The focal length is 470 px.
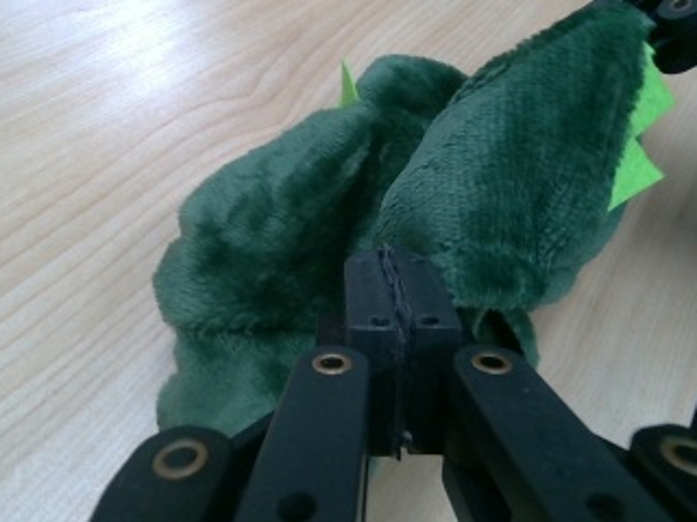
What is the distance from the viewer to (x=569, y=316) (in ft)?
0.70

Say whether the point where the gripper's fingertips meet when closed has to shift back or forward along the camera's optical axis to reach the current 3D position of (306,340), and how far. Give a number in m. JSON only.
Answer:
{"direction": "forward", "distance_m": 0.025}

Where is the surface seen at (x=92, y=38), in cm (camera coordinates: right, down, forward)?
(-13.8, -12.0, 24.9)

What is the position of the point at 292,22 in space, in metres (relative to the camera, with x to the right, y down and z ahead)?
(-0.034, -0.144, 0.283)

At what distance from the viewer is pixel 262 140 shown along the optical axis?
0.764ft

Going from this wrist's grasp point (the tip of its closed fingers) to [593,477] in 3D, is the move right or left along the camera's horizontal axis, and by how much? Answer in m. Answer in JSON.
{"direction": "right", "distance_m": 0.019}

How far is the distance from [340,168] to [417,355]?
94 millimetres

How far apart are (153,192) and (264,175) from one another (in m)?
0.08

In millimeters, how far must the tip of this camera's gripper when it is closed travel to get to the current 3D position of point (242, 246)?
48

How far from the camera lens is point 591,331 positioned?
0.693 ft

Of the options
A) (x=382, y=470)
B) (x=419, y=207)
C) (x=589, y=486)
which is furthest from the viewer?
(x=382, y=470)

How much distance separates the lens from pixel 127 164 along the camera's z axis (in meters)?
0.21

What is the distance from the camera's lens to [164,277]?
0.14 m

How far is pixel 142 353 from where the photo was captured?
0.17 meters

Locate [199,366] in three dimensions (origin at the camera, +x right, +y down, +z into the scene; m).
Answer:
(-0.043, 0.030, 0.135)

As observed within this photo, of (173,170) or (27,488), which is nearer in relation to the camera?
(27,488)

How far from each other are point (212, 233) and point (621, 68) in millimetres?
118

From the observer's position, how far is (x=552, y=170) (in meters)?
0.12

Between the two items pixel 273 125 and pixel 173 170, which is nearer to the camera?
pixel 173 170

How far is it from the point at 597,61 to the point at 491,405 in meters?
0.10

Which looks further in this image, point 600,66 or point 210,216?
point 210,216

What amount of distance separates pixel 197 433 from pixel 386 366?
0.03 metres

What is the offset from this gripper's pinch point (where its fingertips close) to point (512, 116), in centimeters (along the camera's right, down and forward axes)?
(3.0, -4.0, -0.8)

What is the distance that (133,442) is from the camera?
157 mm

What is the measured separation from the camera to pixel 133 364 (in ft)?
0.56

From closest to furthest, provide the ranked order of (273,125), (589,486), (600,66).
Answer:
(589,486) < (600,66) < (273,125)

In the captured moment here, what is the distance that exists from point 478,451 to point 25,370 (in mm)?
165
